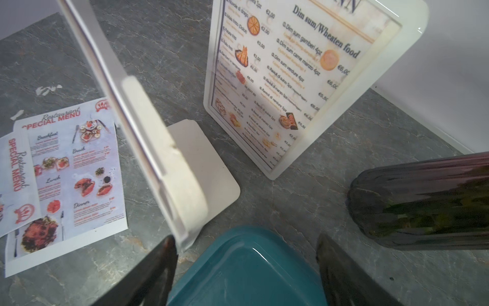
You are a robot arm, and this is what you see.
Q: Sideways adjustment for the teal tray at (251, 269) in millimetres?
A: 6 millimetres right
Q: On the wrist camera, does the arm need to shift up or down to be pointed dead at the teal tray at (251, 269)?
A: down
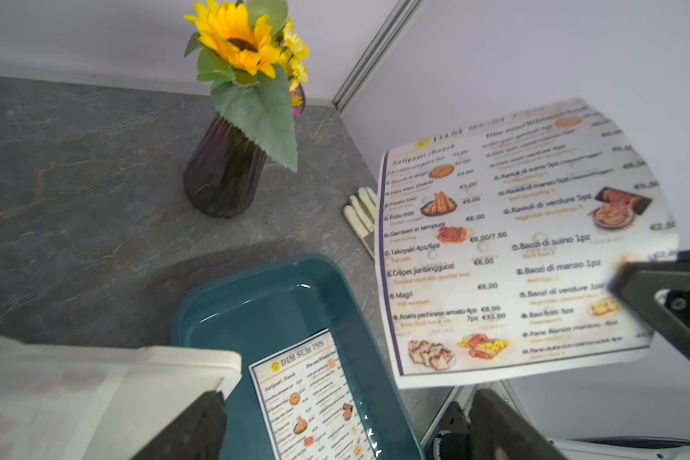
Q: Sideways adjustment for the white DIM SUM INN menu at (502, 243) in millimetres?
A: 81 millimetres right
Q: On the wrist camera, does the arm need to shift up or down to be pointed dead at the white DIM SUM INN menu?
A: up
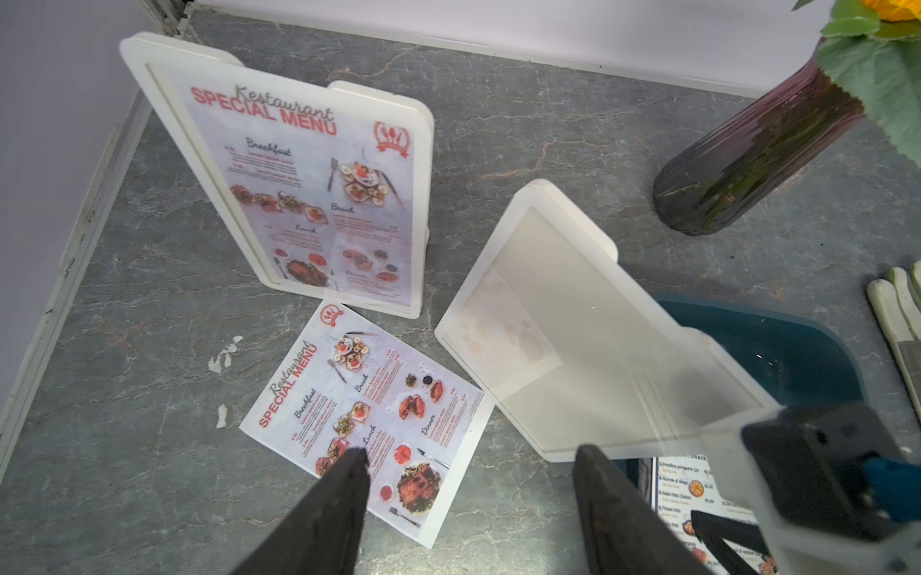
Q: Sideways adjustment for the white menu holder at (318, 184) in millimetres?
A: 99 millimetres left
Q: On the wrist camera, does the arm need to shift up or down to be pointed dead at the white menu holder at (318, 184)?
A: up
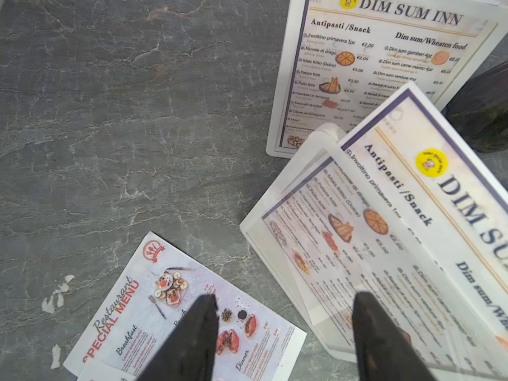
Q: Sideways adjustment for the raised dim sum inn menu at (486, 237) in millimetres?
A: 95 millimetres right
